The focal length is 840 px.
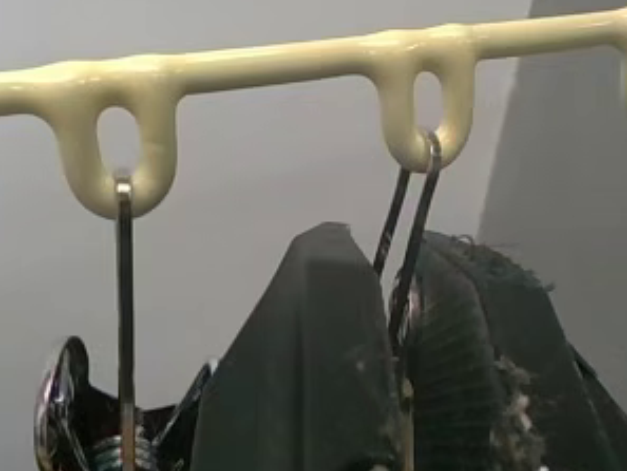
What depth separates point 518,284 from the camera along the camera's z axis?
0.08 meters

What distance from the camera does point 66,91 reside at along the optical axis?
0.11 metres

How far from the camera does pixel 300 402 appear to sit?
6.8 cm

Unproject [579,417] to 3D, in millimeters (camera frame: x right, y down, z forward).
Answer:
(22, 15, 69)

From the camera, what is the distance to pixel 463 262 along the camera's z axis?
0.285ft

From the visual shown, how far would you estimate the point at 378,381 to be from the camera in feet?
0.23

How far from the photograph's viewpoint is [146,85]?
11.4 centimetres

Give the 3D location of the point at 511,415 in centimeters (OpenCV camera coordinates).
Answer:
(1.6, 1.5, 6.8)

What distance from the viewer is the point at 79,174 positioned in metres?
0.12

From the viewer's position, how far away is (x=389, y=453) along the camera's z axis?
0.06 meters

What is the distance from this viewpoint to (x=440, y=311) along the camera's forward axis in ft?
0.28

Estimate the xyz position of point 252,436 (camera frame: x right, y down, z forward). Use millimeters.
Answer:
(-5, 16, 66)
